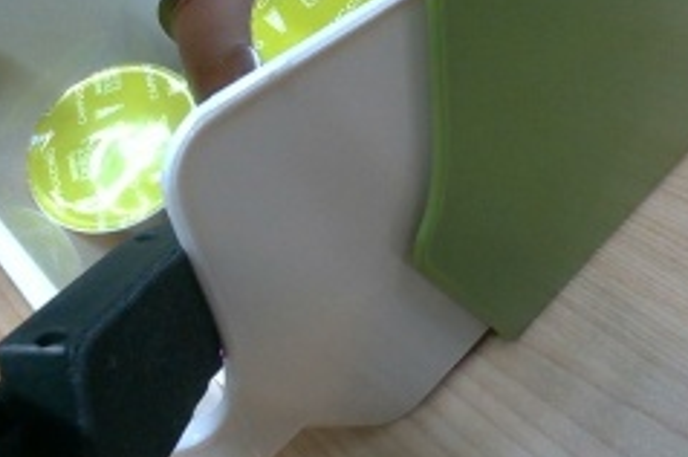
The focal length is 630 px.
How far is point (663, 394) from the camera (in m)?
0.165
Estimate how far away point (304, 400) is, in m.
0.116
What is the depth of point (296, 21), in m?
0.125
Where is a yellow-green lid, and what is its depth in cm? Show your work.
Position in the image: (96, 154)
Edges: (80, 228), (128, 68)
Apparent size = sqrt((128 - 80)^2 + (228 - 68)^2) = 167 px
Physical size ≈ 4.7 cm
Distance from the camera = focal length * physical size / apparent size = 630 * 4.7 / 167 = 17.7 cm
